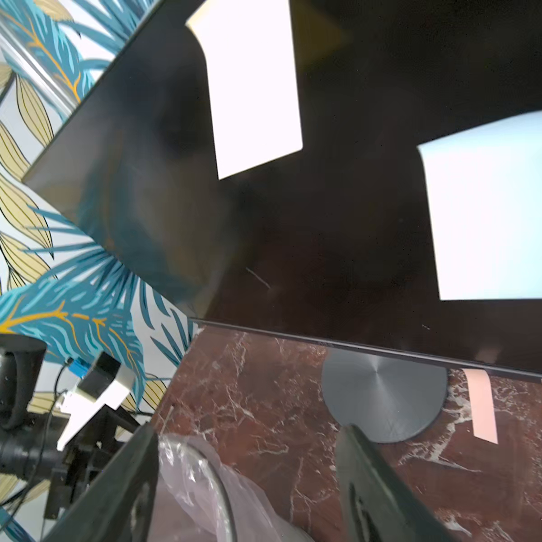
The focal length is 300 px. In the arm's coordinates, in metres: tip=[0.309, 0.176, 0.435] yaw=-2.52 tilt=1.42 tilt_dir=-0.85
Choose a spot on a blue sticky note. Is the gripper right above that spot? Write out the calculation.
Blue sticky note: at (504, 206)
Spot straight below the gripper: below the picture
Error right in the picture: about 0.114 m
Error up in the picture: about 0.077 m
Picture right, in the arm's axes = (cos(yaw), sin(yaw)) = (cos(-2.52), sin(-2.52)) = (-0.813, -0.582)
Picture up, in the arm's axes = (-sin(yaw), cos(yaw)) = (0.582, -0.813)
Move = error right * picture right + error up * picture up = 0.114 * (-0.813, -0.582) + 0.077 * (0.582, -0.813) = (-0.048, -0.129) m
Target = tip + move = (0.309, 0.176) + (-0.048, -0.129) = (0.261, 0.047) m
Length of the move = sqrt((-0.048)^2 + (-0.129)^2) = 0.138 m
Lined up (within 0.02 m)? 0.138 >= 0.02, so no
